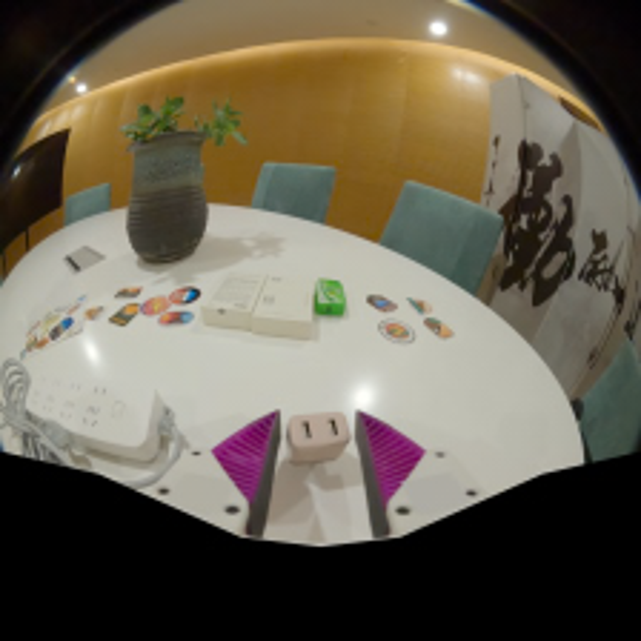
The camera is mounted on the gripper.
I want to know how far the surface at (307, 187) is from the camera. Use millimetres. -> approx. 1190 mm
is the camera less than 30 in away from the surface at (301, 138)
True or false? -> false
